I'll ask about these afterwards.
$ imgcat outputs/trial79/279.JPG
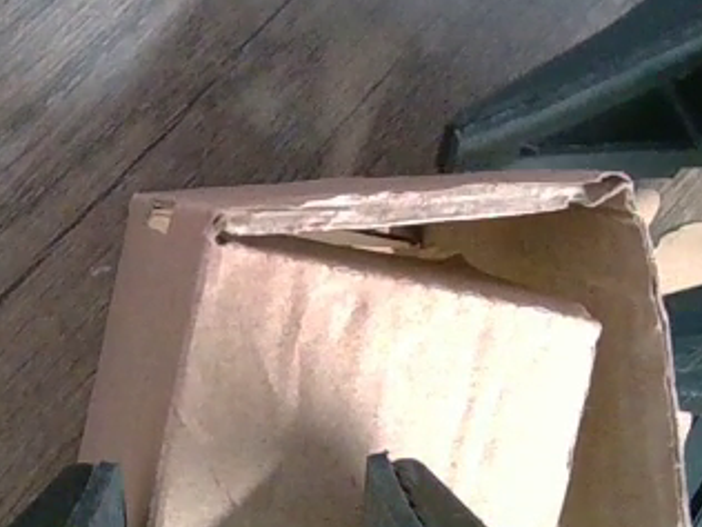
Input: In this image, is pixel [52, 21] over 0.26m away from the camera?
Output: No.
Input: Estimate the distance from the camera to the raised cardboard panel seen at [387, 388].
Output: The raised cardboard panel seen at [387, 388] sits about 0.097m away.
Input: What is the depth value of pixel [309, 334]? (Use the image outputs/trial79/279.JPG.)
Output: Estimated at 0.093m.
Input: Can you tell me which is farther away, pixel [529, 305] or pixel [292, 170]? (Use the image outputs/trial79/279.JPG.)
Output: I'd go with pixel [292, 170].
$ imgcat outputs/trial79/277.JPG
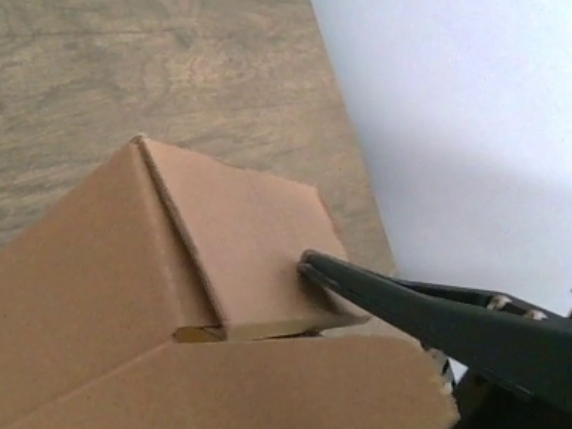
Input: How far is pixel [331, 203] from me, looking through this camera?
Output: Somewhere near 0.603m.
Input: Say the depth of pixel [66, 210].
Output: Close to 0.148m.
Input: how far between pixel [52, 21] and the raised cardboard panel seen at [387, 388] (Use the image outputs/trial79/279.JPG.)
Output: Estimated: 0.106m.
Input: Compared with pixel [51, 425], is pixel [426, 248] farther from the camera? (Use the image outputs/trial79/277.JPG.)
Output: Yes.
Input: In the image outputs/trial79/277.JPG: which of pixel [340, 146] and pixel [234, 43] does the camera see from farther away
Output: Pixel [340, 146] sits farther back.
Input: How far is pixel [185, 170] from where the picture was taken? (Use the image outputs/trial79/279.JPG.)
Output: The camera is 0.182m from pixel [185, 170].
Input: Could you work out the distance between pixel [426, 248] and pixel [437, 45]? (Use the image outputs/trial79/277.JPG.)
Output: 0.236m or so.
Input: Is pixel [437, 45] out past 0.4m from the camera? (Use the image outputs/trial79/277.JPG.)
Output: Yes.
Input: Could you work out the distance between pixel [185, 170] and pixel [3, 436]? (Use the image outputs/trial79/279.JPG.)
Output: ~0.065m
